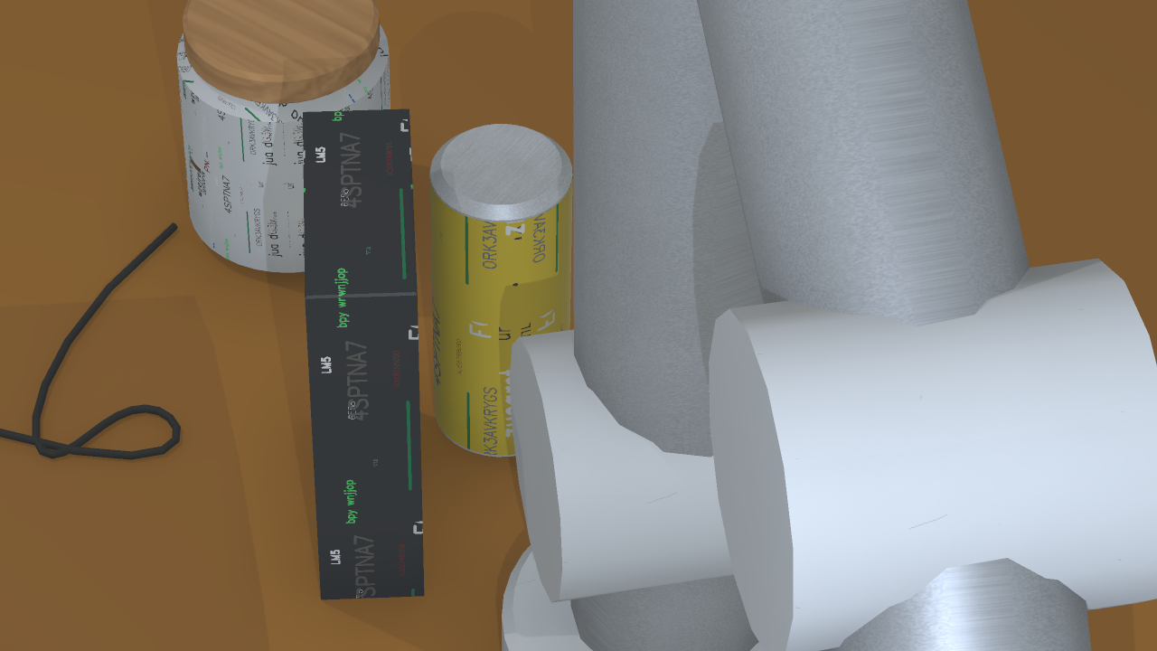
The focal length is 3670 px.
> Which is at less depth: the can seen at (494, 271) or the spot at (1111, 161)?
can seen at (494, 271)
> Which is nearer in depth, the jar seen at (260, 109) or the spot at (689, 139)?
spot at (689, 139)
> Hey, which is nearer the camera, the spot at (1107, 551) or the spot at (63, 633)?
spot at (1107, 551)
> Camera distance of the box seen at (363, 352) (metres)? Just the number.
1.29
